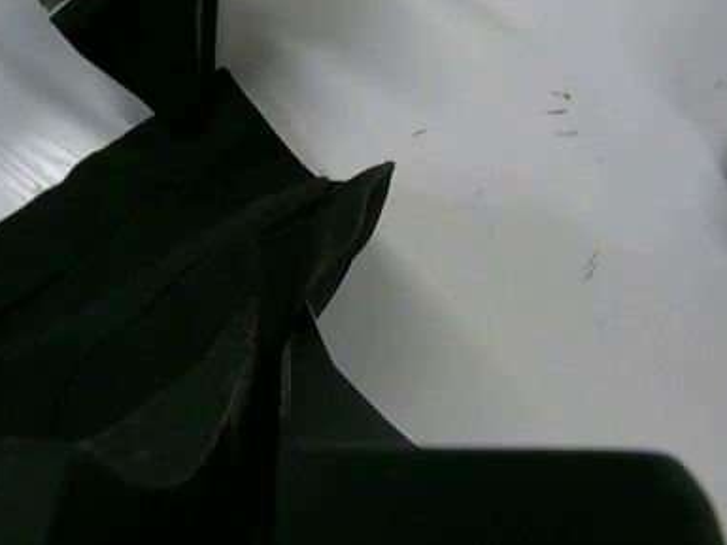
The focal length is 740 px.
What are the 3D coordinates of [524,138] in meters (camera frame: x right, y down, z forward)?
(0.089, -0.075, 0.417)

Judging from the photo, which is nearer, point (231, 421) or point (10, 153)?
point (231, 421)

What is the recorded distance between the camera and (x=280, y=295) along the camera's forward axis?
13.3 cm

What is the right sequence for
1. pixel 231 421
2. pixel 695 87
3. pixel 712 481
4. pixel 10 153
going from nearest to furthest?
pixel 231 421 → pixel 10 153 → pixel 712 481 → pixel 695 87

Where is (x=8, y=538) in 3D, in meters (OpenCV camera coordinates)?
(-0.015, 0.011, 0.031)

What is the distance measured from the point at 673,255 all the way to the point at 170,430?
15.35 inches

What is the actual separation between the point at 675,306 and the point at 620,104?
11.7 cm

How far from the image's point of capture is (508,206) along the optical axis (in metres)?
0.410

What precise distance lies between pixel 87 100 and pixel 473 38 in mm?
218

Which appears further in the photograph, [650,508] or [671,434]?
[671,434]

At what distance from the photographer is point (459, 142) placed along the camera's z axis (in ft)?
1.349

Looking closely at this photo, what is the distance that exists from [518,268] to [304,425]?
33.3cm

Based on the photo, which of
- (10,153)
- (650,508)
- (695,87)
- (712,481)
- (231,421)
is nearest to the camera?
(650,508)

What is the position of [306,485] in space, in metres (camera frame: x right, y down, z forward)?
(-0.003, 0.009, 0.034)

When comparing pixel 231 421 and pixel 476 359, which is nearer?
pixel 231 421

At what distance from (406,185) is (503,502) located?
0.374 meters

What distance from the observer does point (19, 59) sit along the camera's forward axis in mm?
380

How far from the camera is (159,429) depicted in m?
0.083

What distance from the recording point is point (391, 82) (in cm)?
41.0

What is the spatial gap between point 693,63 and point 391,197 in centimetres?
20.1

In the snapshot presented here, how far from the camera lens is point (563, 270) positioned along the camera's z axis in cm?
41.0

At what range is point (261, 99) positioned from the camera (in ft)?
1.303

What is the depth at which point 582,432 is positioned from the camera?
1.310ft
